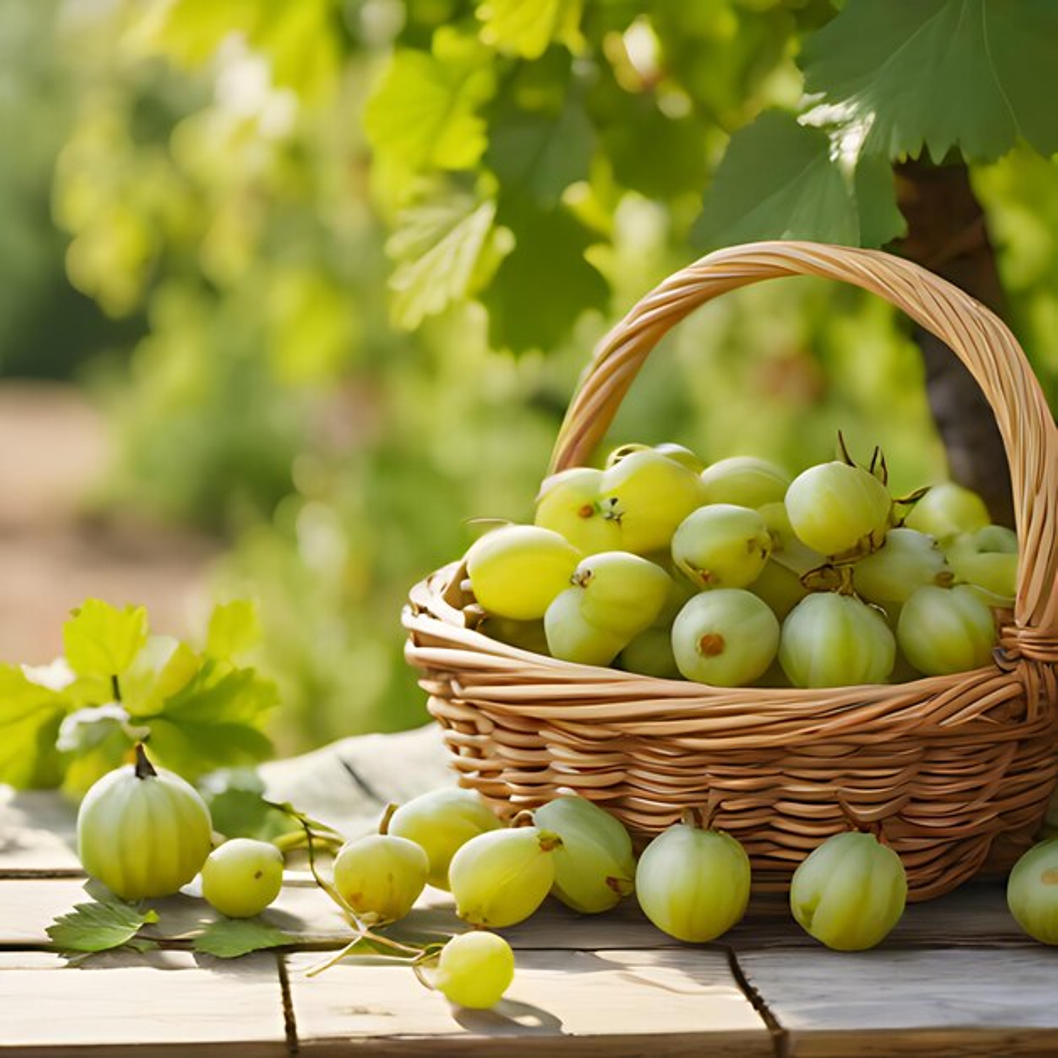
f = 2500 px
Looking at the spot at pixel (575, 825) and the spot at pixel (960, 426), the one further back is the spot at pixel (960, 426).
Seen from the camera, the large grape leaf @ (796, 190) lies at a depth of 26.6 inches.
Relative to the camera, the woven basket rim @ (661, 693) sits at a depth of 23.3 inches.
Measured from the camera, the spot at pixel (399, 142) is 31.3 inches away.
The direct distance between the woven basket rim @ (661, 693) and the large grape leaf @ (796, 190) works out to 6.3 inches.
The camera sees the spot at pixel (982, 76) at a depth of 25.1 inches.
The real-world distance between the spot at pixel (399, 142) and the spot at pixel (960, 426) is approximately 7.9 inches.
